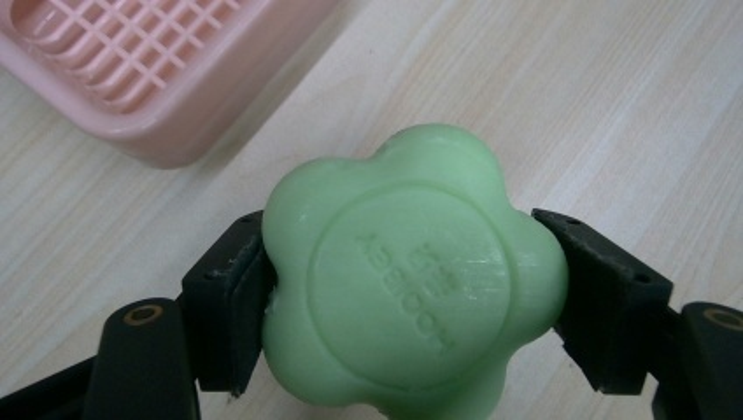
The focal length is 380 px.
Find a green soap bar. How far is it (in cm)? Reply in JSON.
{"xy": [421, 270], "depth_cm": 7.0}
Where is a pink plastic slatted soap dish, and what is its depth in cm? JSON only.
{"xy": [151, 67], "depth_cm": 13.9}
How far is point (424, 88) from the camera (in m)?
0.16
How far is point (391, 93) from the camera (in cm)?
15.5
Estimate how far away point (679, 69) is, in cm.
16.3
